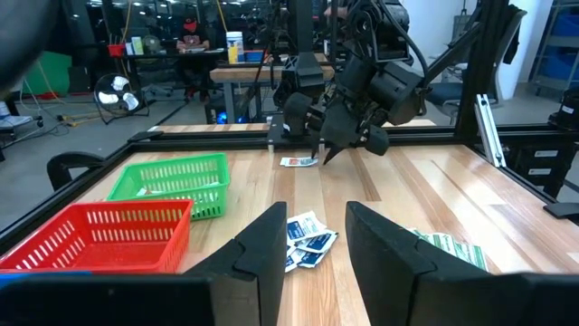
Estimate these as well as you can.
(1) Relative to the green basket @ (x=187, y=177), is the camera's pointing error a leftward one?
Solution: no
(2) Placing a thin print of this photo face up on a lightbox and looking down, which side would the green basket @ (x=187, y=177) appear on: right or left?
Solution: left
